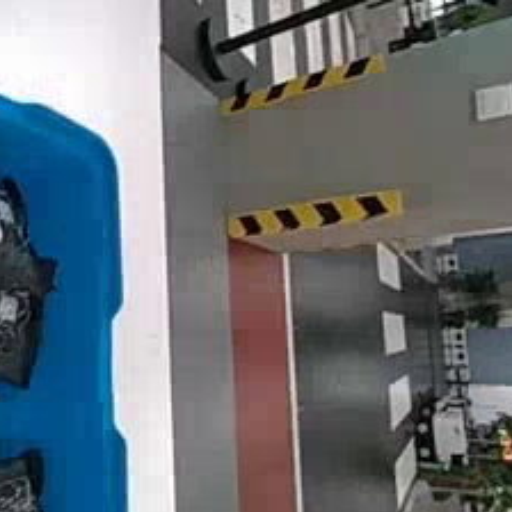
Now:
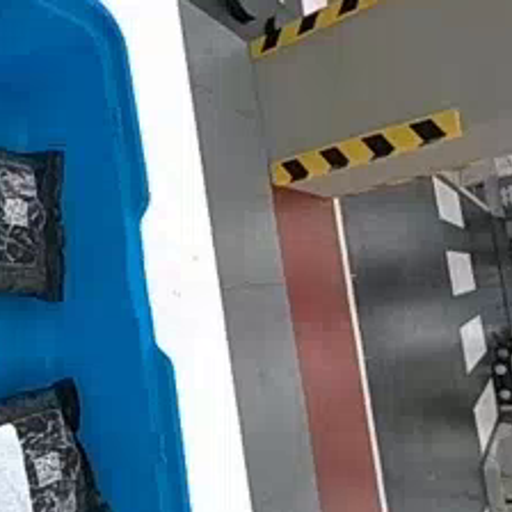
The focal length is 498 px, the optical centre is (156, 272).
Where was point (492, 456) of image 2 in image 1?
[407, 511]
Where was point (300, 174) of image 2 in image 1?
[254, 229]
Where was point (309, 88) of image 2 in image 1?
[271, 151]
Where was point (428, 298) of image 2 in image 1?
[362, 355]
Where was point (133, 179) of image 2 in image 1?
[111, 285]
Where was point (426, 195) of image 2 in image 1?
[368, 257]
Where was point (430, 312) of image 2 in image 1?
[363, 368]
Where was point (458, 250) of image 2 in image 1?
[393, 311]
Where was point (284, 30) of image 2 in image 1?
[253, 95]
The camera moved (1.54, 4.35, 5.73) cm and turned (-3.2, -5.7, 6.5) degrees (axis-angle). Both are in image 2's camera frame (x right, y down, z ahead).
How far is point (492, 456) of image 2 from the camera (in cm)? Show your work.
In image 1: (407, 511)
Lens distortion: small
With the camera's turn undone = (407, 511) rotated by (3.2, 5.7, -6.5) degrees = (491, 457)
Shift in x = 491 - 492 = -1 px, too small to triangulate
Estimated depth ≈ 568.9 cm
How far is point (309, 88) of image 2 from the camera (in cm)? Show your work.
In image 1: (271, 151)
Lens distortion: small
With the camera's turn undone = (271, 151) rotated by (3.2, 5.7, -6.5) degrees = (310, 102)
Shift in y = 102 - 88 = 14 px
Pixels from centre = 102 - 272 = -170 px
Depth = (focal length × move down - pixels from centre × move ahead) / shift = (498 × 4.35 - (-170) × 5.73) / 14 = (2166.3 - (-974.1)) / 14 = 3140.4 / 14 = 224.3 cm
